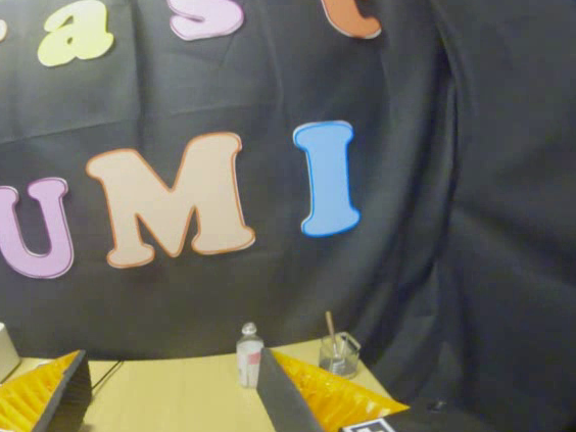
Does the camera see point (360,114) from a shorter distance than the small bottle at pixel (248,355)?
No.
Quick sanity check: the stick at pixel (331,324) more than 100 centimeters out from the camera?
No.
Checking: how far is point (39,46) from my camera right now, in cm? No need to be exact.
58 centimeters.
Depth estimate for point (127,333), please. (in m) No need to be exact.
0.76 meters.
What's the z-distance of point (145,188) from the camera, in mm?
712 millimeters.
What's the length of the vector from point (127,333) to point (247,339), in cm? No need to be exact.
35 centimeters.
